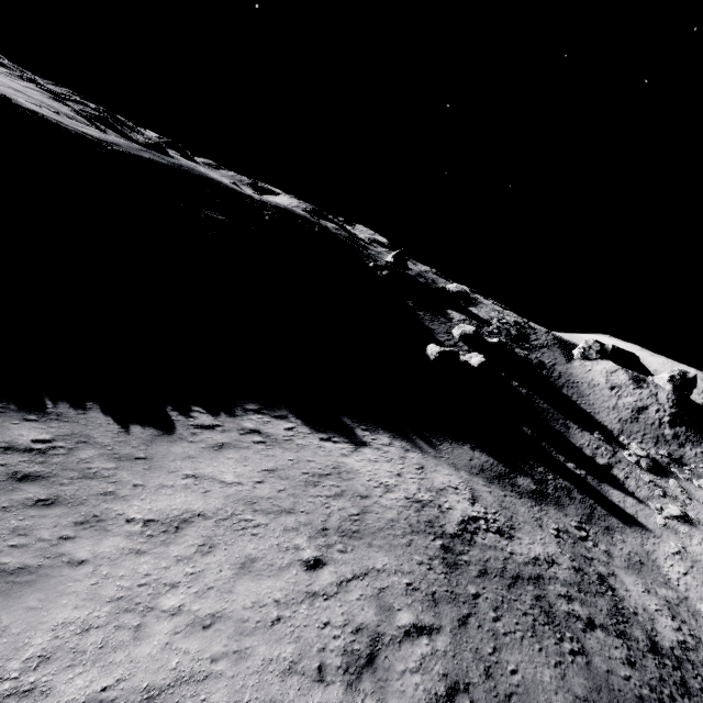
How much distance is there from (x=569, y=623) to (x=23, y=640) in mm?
16944

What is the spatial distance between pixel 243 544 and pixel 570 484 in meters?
26.6

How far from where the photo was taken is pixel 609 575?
19281 millimetres

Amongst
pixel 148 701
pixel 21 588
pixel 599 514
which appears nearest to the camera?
pixel 148 701

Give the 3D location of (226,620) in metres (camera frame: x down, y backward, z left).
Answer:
(6.27, -8.21, 2.91)

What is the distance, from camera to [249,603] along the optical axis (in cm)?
877

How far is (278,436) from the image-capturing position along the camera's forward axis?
16.0m

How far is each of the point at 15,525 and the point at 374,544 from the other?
10000 mm

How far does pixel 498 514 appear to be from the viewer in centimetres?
1895

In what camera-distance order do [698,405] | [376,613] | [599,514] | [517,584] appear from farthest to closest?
[698,405], [599,514], [517,584], [376,613]

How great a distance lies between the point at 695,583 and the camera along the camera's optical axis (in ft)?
73.8

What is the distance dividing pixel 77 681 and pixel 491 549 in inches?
578

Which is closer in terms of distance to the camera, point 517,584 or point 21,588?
point 21,588

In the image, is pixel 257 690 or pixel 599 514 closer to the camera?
pixel 257 690

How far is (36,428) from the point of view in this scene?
10.6 metres

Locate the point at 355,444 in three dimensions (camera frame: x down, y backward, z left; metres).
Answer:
(4.90, -18.56, -0.20)

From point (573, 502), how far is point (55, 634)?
2904cm

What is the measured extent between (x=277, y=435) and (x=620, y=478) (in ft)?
99.8

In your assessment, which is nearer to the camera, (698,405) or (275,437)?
(275,437)

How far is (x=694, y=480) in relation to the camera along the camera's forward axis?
101ft

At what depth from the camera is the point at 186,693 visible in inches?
267

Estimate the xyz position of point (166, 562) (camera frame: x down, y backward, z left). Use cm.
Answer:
(534, -888, 468)

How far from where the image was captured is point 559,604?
14.4m
